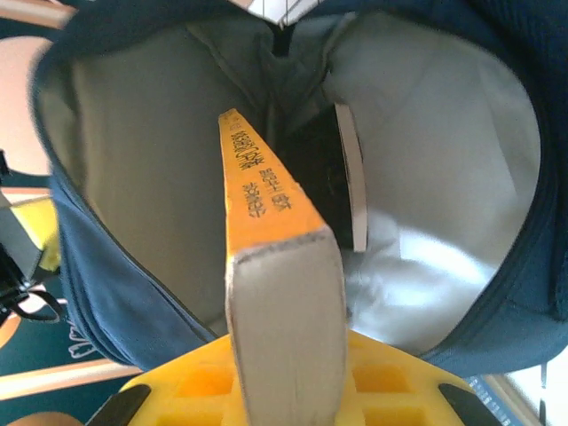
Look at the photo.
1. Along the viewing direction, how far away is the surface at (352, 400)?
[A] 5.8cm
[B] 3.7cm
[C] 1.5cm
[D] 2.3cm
A
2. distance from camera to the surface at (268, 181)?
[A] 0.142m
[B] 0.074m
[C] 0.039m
B
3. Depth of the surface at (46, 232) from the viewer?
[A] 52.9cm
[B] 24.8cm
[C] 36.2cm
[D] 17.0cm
B
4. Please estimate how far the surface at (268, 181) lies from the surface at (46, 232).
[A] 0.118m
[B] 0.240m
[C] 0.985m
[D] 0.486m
B
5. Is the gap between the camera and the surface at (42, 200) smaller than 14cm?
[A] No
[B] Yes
A
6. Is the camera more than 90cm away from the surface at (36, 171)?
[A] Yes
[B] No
B
